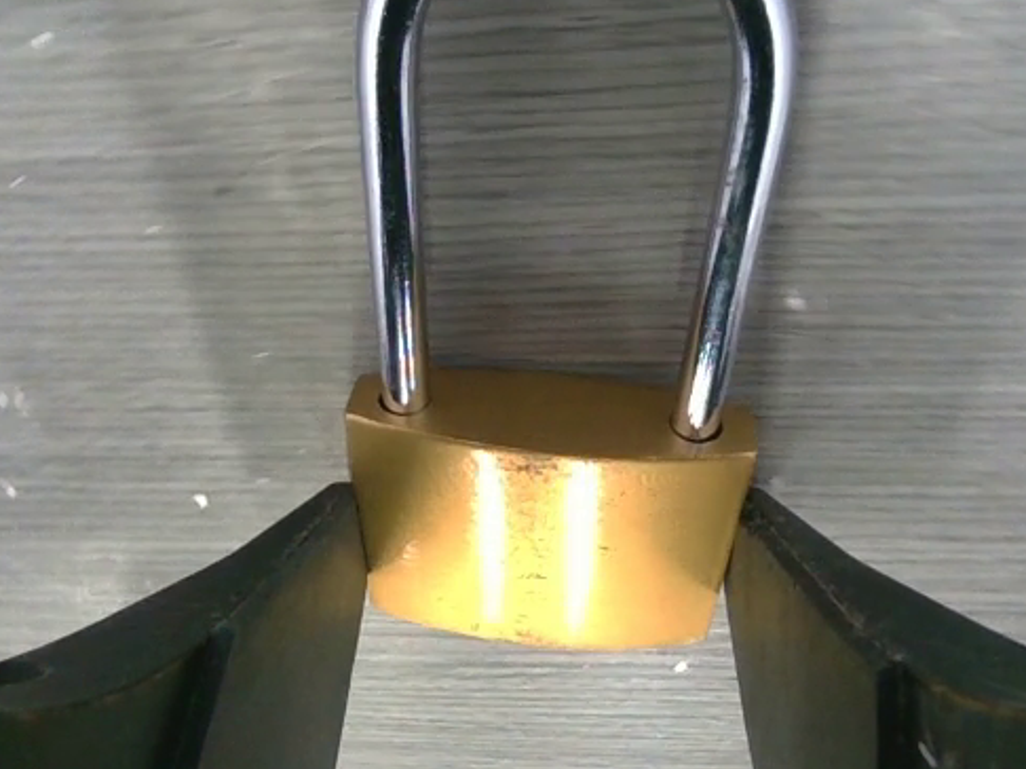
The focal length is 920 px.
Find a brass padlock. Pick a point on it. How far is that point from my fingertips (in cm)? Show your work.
Where the fingertips would meet: pixel (542, 509), depth ≈ 14.9 cm
Brass padlock: pixel (549, 486), depth ≈ 12.6 cm
Ahead = object depth − fingertip depth = 12.6 − 14.9 = -2.3 cm
Right of the fingertips ≈ 0.1 cm
Down from the fingertips ≈ -0.6 cm
Total distance = √(ahead² + right² + down²) = √((-2.3)² + 0.1² + (-0.6)²) = 2.4 cm
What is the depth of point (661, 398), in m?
0.13
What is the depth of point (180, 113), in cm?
11.2
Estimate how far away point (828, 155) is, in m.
0.11
